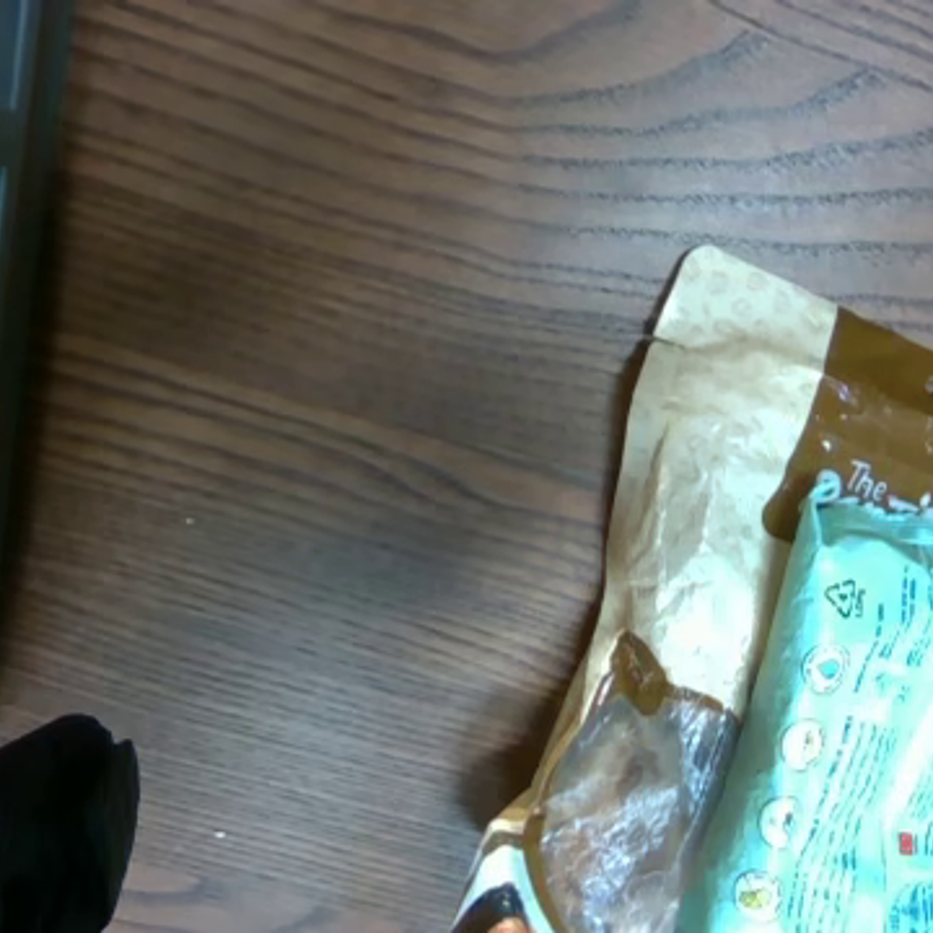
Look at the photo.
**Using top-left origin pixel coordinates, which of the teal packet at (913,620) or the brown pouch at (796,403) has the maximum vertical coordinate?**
the teal packet

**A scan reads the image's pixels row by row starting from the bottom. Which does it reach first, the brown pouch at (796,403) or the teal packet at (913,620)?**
the teal packet

